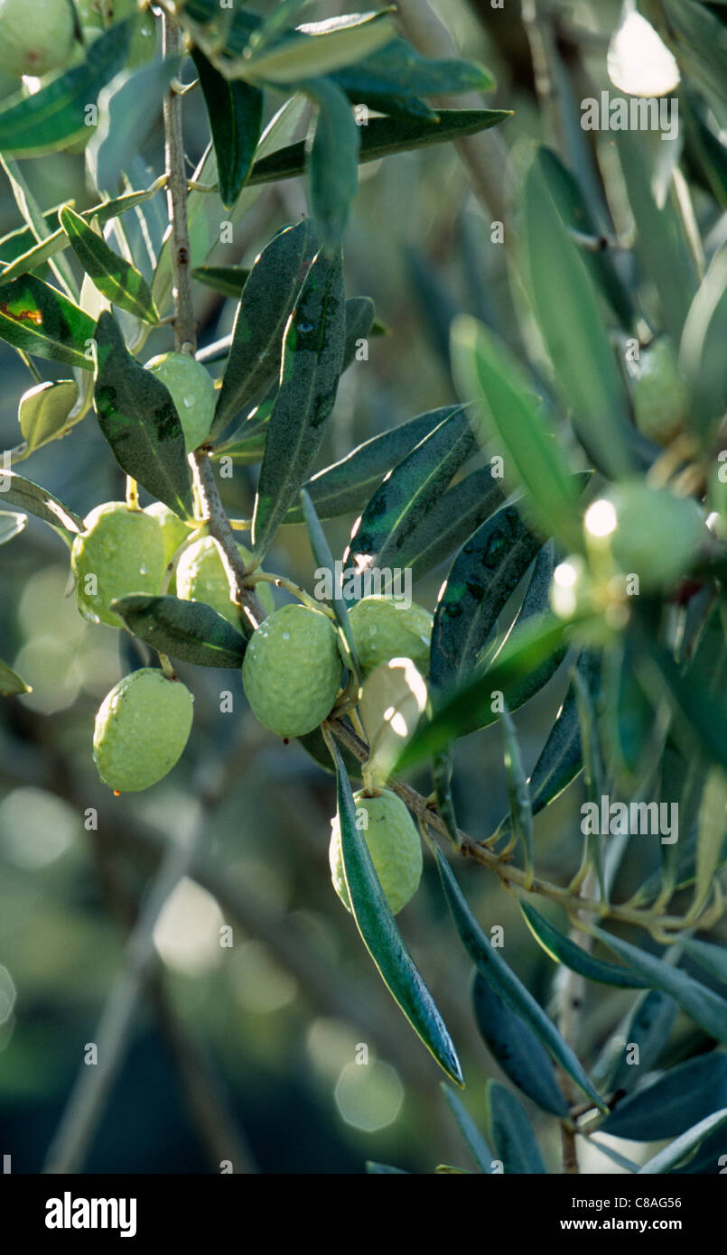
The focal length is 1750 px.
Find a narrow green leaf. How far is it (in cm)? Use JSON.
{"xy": [386, 934], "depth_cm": 28.5}
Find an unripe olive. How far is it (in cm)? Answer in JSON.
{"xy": [293, 670], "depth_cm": 28.7}
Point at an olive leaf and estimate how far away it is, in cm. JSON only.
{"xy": [140, 421], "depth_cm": 30.0}
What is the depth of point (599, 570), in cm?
22.6
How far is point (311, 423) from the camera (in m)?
0.31
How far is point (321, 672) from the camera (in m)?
0.29
